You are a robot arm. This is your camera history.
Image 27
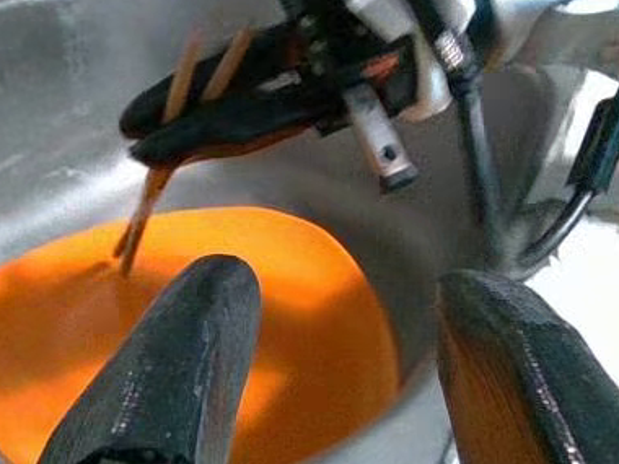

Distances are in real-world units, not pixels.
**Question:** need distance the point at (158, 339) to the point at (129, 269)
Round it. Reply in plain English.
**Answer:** approx 12 inches

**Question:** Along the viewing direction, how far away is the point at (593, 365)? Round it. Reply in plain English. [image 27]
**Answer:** Somewhere near 3 inches.

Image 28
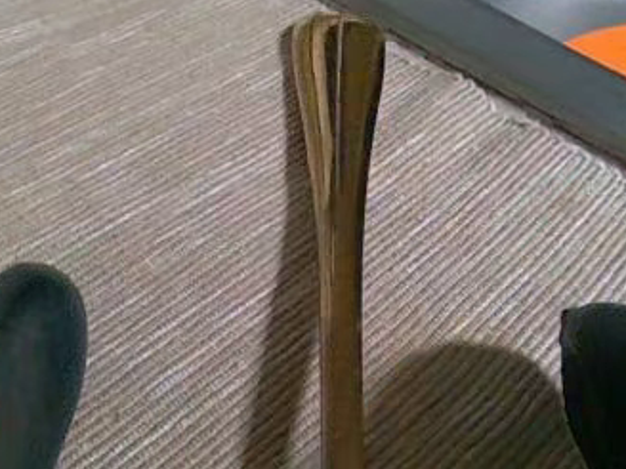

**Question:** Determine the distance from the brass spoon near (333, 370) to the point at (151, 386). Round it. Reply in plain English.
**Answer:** roughly 1 inch

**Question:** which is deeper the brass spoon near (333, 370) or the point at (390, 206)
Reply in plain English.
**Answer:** Farther: the point at (390, 206)

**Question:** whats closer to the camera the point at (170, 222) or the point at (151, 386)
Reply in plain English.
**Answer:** It looks like the point at (151, 386) is nearer.

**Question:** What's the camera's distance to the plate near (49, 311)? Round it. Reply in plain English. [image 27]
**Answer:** The depth is 13 inches.

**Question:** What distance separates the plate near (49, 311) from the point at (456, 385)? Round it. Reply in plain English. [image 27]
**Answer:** It comes to 12 inches.

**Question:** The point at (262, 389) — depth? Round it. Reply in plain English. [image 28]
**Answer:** Approximately 4 inches.

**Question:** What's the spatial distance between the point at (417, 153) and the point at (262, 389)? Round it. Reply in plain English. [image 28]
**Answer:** Estimated: 2 inches.

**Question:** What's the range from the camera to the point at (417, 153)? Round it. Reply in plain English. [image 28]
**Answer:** Looks like 6 inches.

